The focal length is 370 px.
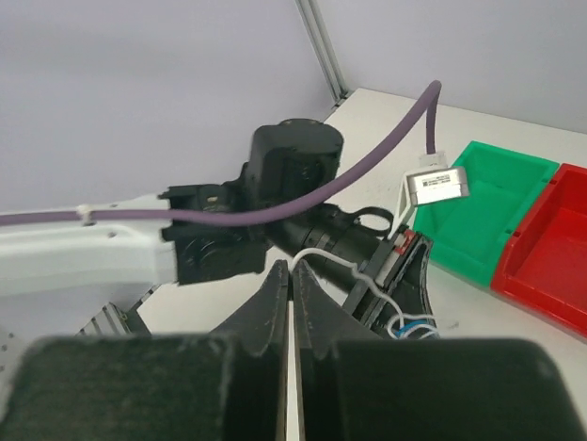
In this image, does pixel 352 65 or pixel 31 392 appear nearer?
pixel 31 392

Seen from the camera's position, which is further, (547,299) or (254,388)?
(547,299)

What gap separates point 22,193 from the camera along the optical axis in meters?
0.59

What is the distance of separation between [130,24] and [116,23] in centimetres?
2.2

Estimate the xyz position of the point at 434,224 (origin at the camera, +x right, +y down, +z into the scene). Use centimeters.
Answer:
(21.0, 0.6, 54.6)

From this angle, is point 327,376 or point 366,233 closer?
point 327,376

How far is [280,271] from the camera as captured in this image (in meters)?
0.13

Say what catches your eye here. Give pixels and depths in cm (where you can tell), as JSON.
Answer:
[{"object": "green bin", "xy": [482, 195], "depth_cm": 56.7}, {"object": "thin white wire", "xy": [361, 275]}]

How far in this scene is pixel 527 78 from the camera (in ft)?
1.86

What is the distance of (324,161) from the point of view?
0.922 ft

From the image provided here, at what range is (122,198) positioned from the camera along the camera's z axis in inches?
27.59

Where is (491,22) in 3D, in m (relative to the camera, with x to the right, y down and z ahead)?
(0.295, -0.295, 0.543)

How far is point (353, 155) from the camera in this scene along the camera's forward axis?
747 mm

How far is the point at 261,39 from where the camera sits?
29.61 inches

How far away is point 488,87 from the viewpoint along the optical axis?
62.7 cm

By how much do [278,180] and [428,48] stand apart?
1.726 ft

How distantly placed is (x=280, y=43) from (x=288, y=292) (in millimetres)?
787

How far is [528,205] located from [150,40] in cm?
63.1
